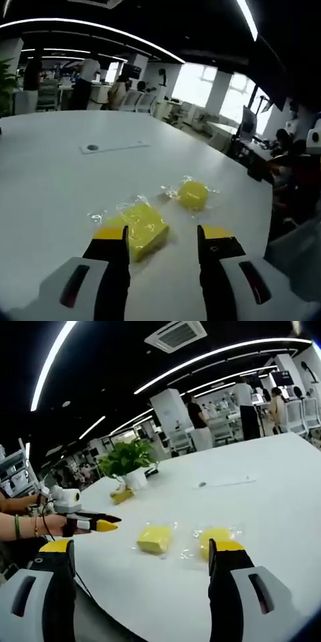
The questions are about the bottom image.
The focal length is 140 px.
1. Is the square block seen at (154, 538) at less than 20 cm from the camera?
No
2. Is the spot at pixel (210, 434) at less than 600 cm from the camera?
Yes
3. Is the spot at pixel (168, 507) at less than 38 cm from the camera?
No
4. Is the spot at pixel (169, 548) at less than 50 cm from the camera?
Yes
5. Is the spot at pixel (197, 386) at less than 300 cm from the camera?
No
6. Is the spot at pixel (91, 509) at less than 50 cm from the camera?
No
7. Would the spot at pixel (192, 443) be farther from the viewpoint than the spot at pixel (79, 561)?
Yes
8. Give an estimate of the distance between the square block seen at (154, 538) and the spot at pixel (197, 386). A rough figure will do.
Roughly 639 cm in a straight line.
